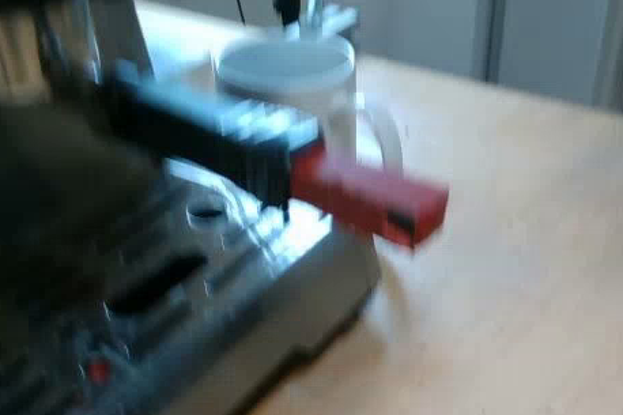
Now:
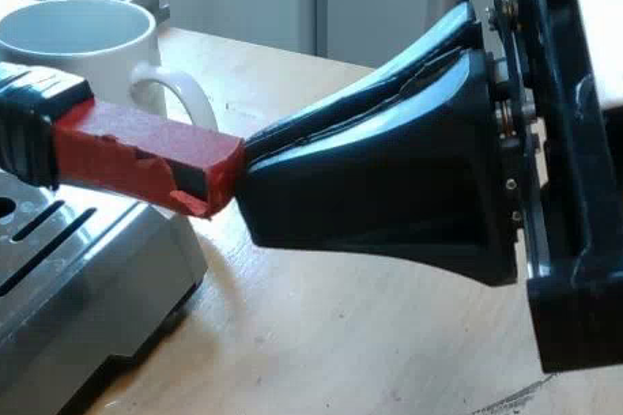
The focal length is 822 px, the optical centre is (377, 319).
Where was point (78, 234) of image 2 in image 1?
[278, 242]
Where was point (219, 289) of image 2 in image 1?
[389, 296]
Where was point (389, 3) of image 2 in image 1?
[564, 35]
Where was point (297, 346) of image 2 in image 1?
[457, 355]
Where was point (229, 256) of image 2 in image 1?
[400, 268]
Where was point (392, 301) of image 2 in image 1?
[551, 322]
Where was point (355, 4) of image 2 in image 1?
[530, 36]
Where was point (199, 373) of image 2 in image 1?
[368, 371]
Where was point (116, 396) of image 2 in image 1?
[295, 383]
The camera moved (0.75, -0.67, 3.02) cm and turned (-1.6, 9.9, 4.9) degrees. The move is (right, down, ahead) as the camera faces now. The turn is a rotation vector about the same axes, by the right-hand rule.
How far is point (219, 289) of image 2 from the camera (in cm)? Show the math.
In image 1: (389, 296)
Lens distortion: small
Without the rotation = (389, 296) rotated by (1.6, -9.9, -4.9) degrees = (243, 278)
Parallax in x = 243 - 219 = 24 px
Pixels from centre = 243 - 377 = -134 px
Depth = (focal length * move right - pixels from centre * move ahead) / parallax = (822 * 0.75 - (-134) * 3.02) / 24 = (616.5 - (-404.68)) / 24 = 1021.18 / 24 = 42.5 cm
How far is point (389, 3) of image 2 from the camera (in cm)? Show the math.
In image 1: (564, 35)
Lens distortion: small
Without the rotation = (564, 35) rotated by (1.6, -9.9, -4.9) degrees = (395, 7)
Parallax in x = 395 - 389 = 6 px, too small to triangulate
Depth by eye: about 118.0 cm
